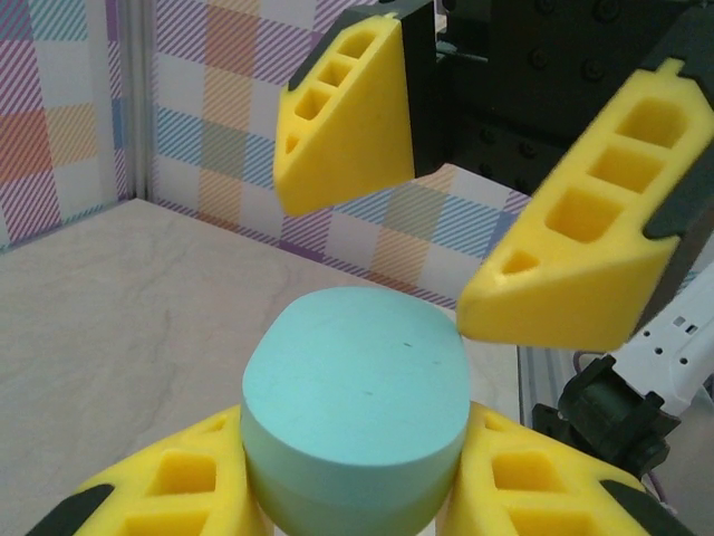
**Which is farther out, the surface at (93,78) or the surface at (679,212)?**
the surface at (93,78)

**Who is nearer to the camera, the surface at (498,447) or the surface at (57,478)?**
the surface at (498,447)

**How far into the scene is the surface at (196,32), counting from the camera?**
0.697 metres

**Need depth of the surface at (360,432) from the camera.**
0.061 metres

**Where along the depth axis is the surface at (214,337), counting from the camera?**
0.537 metres

